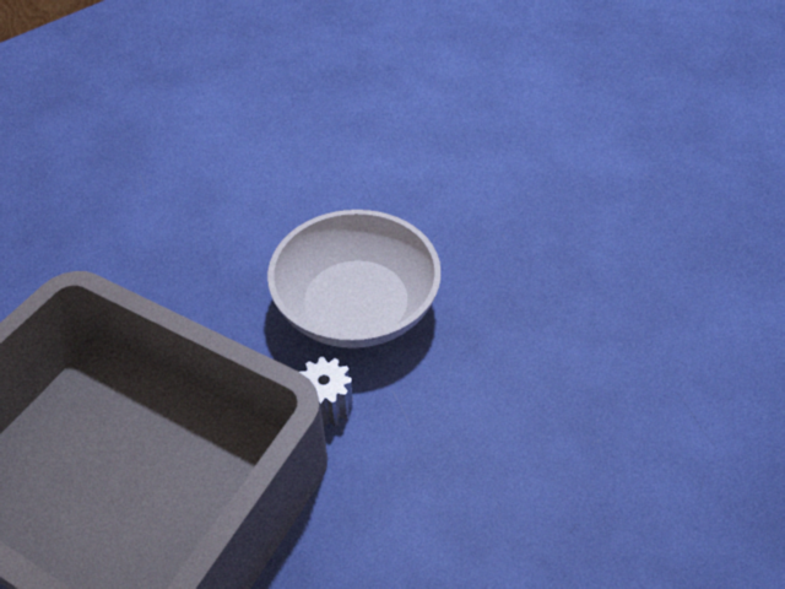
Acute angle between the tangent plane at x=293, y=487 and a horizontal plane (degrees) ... 90
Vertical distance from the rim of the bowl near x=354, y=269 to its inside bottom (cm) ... 2.3
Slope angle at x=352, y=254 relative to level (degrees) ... 45
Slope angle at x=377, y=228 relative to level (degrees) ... 68
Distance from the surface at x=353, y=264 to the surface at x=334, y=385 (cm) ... 8.9
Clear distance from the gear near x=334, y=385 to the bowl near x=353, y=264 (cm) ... 0.8
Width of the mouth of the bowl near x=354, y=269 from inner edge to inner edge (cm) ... 7.9
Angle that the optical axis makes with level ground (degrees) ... 50
